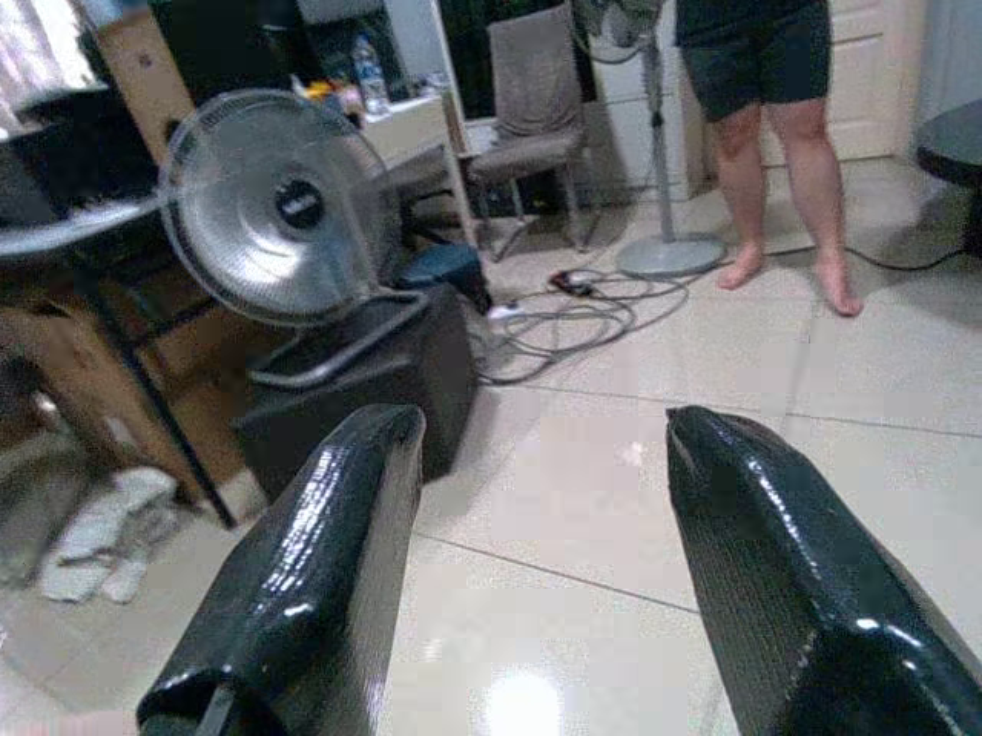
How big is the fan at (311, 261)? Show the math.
Real span ≈ 50.5 cm
Opposite edges: (214, 98), (366, 352)
Span in pixels = √((366 − 214)² + (352 − 98)²) = 296 px
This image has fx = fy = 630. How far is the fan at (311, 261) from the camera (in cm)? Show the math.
Depth = focal length × real span / span in pixels = 630 × 50.5 / 296 = 107.5 cm
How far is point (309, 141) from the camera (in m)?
1.158
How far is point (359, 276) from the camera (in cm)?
119.7
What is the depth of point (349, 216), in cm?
119.0
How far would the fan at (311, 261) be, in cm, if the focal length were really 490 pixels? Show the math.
Depth = focal length × real span / span in pixels = 490 × 50.5 / 296 = 83.6 cm
